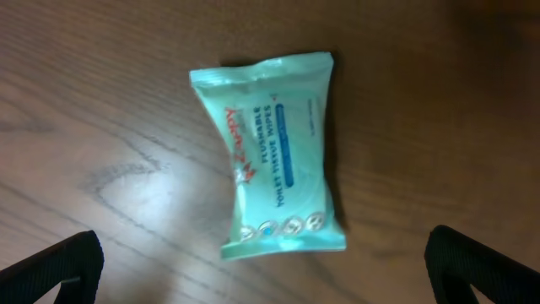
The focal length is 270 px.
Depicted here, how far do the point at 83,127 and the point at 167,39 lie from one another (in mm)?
91

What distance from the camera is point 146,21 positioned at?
0.615 feet

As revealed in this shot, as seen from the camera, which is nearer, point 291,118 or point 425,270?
point 291,118

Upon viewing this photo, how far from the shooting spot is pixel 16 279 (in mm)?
63

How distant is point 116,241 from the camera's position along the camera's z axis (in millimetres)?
216

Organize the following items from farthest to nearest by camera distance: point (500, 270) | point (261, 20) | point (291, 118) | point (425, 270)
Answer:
1. point (425, 270)
2. point (261, 20)
3. point (291, 118)
4. point (500, 270)

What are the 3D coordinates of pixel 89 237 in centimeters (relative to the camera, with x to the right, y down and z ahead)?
(-5.8, 2.8, 8.9)

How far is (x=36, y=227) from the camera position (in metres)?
0.218

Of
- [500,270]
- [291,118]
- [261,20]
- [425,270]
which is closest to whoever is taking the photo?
[500,270]

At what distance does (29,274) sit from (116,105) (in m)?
0.155

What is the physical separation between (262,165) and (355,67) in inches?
3.65

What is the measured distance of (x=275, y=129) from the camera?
0.162m

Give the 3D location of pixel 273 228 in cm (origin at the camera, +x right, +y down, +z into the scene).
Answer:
(0.4, 4.8, 16.9)

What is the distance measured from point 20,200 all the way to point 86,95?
0.103 m

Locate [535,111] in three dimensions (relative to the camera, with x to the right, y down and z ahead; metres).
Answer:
(0.180, -0.027, 0.183)

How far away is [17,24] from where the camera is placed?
0.632ft

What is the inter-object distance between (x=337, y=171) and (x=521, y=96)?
0.430ft

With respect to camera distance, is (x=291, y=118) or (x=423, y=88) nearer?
(x=291, y=118)

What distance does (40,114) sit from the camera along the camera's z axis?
0.202 m

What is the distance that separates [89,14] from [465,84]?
26.2cm

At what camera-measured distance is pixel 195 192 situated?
8.10 inches

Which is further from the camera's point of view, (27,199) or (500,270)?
(27,199)

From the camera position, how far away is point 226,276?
0.216m
